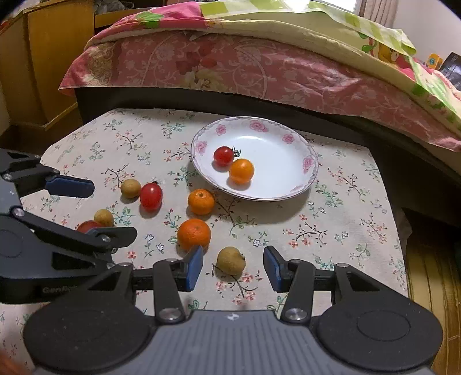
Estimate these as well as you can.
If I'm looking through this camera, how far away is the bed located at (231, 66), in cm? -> 33.8 cm
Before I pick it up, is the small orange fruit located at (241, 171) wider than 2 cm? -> yes
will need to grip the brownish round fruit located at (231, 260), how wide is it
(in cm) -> 3.0 cm
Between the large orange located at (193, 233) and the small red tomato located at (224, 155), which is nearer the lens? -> the large orange
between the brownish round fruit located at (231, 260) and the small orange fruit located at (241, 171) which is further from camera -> the small orange fruit
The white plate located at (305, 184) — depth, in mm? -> 268 mm
